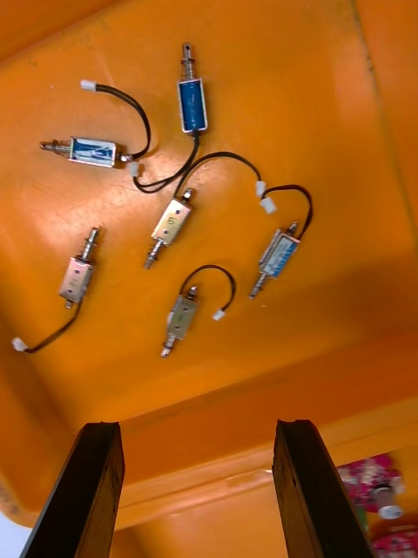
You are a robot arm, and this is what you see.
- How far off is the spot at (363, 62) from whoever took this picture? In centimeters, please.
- Roughly 20.6 cm.
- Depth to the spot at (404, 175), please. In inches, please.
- Roughly 8.6 in.
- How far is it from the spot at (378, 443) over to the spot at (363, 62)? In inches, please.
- Roughly 9.0 in.
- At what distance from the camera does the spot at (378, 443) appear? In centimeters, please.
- Roughly 19.7 cm.
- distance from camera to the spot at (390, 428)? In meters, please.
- Roughly 0.194 m.
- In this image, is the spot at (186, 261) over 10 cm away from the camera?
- Yes.
